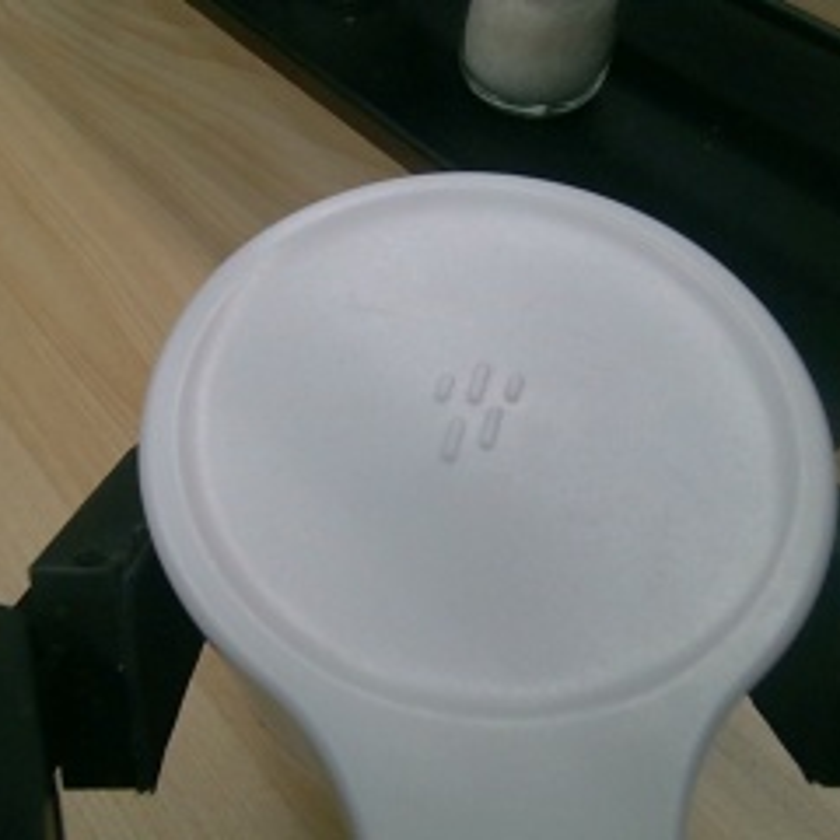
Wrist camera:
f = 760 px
**What is the camera-frame offset (left/right, up/down, forward/back) of the white lid at pixel (491, 453) relative to the white-lidded jar at pixel (537, 43)? Report lengths in cm.**
left by 4.9 cm, down by 13.8 cm, back by 20.7 cm

**Does the white lid have a width larger than 10 cm?**
no

